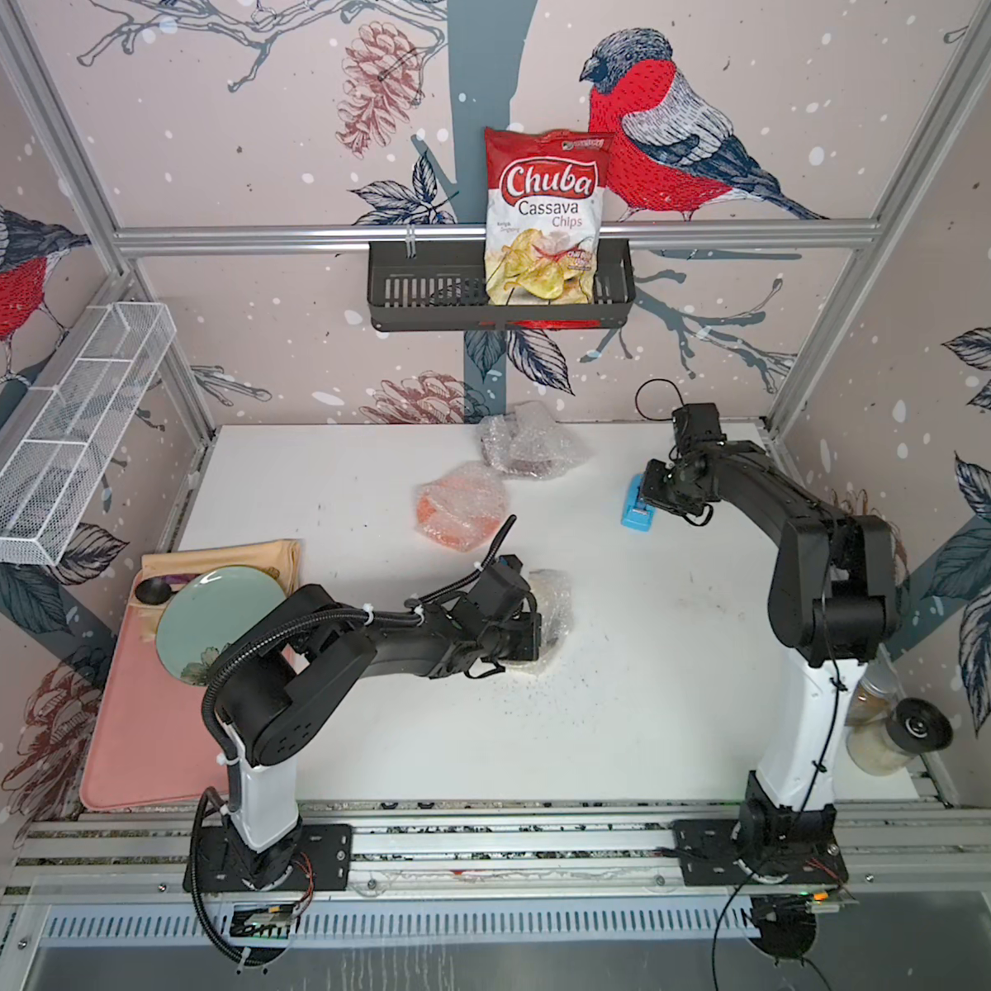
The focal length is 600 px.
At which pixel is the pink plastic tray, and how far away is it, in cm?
(132, 765), 81.5 cm
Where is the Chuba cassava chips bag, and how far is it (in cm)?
(542, 242), 87.3 cm
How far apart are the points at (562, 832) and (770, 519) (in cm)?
47.8
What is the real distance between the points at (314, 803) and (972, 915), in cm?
82.3
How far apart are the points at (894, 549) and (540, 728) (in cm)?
63.3
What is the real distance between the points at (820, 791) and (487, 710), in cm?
41.4
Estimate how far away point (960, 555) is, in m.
0.829
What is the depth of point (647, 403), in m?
0.911
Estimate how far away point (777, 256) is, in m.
0.995
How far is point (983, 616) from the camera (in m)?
0.796
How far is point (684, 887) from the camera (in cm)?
72.8
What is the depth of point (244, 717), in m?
0.482
